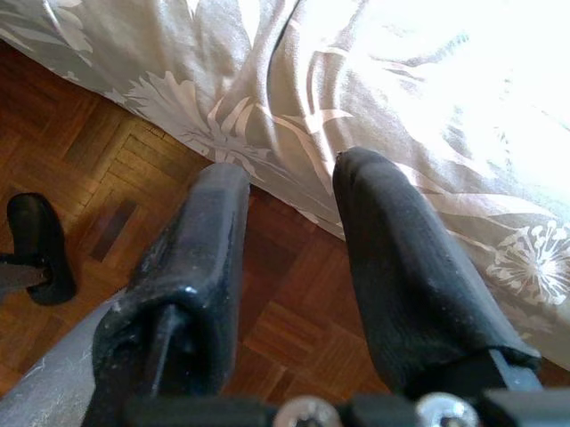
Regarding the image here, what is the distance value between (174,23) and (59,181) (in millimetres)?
523

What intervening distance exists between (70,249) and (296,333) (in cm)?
45.6

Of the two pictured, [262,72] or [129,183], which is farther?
[129,183]

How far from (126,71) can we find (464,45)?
0.867 feet

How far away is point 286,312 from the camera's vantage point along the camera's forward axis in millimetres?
709

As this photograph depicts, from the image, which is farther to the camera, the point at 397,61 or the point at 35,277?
the point at 35,277

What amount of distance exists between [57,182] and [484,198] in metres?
0.677

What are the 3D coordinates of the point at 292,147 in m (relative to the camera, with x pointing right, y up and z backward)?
(0.008, 0.050, -0.285)

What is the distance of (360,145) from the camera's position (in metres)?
0.271

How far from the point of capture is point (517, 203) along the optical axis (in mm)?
279

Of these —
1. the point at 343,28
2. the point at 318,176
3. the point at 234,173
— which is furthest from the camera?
the point at 318,176

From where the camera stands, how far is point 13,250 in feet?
2.110

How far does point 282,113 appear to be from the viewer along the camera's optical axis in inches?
10.48

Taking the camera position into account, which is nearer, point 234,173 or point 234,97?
point 234,173

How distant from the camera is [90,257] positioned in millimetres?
661

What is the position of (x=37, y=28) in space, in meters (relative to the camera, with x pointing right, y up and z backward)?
(-0.213, 0.158, -0.309)

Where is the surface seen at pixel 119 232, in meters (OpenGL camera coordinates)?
(-0.303, -0.041, -0.662)

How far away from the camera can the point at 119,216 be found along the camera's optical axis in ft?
2.165

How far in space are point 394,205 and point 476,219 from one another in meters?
0.262

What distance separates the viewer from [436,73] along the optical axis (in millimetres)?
258

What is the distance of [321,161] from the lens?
0.284 meters

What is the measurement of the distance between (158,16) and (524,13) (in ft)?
0.871

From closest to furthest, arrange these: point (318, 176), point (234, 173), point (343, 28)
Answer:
point (234, 173) → point (343, 28) → point (318, 176)
